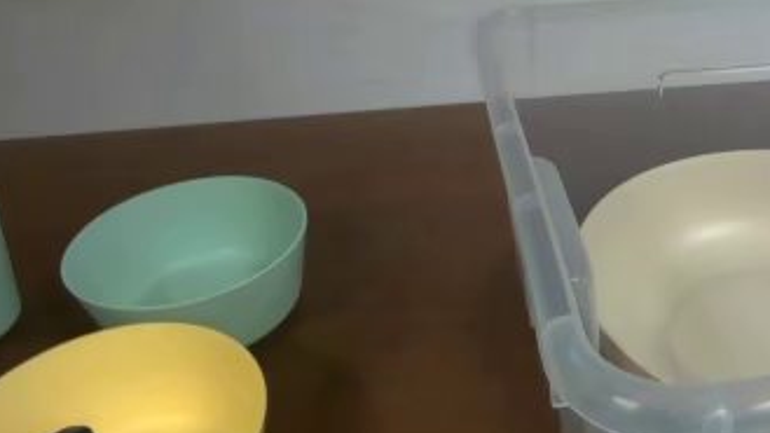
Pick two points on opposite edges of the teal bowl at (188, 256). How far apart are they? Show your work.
Actual size ≈ 11.4 cm
Edges: (74, 239), (299, 266)
Apparent size = sqrt((299 - 74)^2 + (266 - 239)^2) = 227 px
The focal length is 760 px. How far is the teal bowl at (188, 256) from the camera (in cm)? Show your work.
Distance = focal length * actual size / apparent size = 760 * 11.4 / 227 = 38.2 cm
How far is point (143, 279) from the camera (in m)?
0.405
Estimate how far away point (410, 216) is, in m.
0.474
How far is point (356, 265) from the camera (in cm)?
43.0
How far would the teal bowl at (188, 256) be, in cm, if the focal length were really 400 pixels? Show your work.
Distance = focal length * actual size / apparent size = 400 * 11.4 / 227 = 20.1 cm
